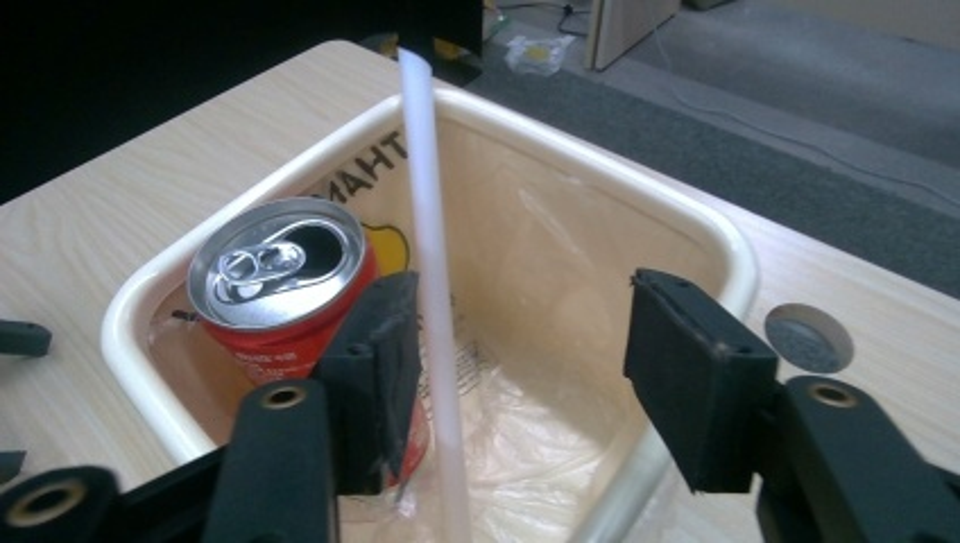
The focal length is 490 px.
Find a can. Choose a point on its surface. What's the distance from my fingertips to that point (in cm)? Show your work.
Where the fingertips would meet: pixel (517, 309), depth ≈ 11.2 cm
Can: pixel (281, 272), depth ≈ 14.8 cm
Forward = object depth − fingertip depth = 14.8 − 11.2 = 3.6 cm
Right of the fingertips ≈ -6.8 cm
Down from the fingertips ≈ -0.8 cm
Total distance = √(forward² + right² + down²) = √(3.6² + (-6.8)² + (-0.8)²) = 7.7 cm
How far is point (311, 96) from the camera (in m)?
0.483
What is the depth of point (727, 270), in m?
0.149
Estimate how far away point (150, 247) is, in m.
0.366
